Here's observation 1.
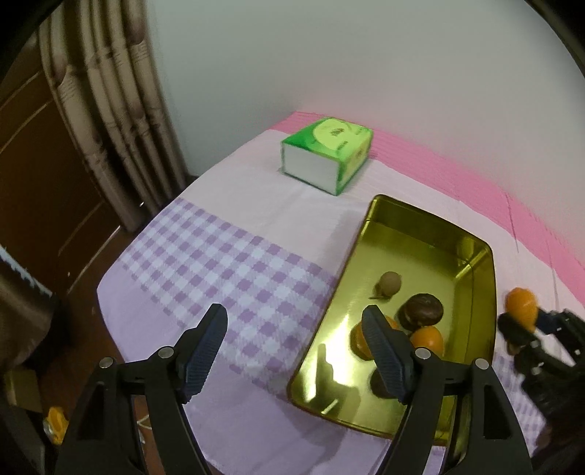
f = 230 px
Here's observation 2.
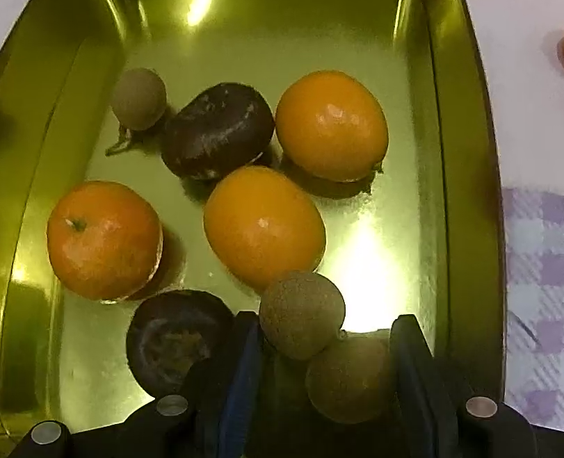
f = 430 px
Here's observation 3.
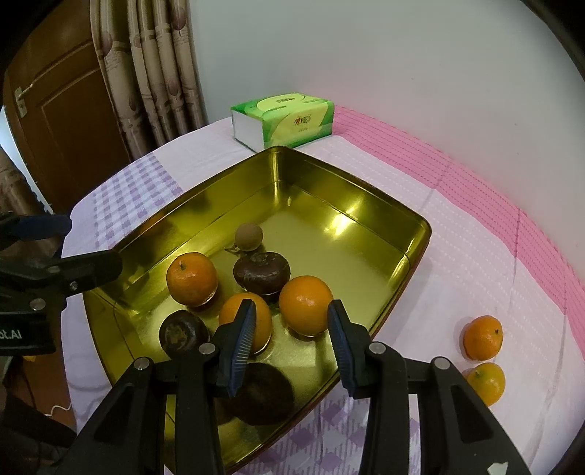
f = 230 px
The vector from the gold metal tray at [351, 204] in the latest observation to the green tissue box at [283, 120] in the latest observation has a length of fifteen centimetres.
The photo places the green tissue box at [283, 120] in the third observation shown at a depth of twenty-six centimetres.
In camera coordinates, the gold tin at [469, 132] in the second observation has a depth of twelve centimetres.
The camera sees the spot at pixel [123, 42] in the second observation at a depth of nineteen centimetres.
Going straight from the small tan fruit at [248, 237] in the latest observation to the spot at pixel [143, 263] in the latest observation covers ten centimetres.
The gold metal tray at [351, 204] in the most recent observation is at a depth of twenty centimetres.
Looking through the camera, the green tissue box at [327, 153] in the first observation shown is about twenty-seven centimetres away.
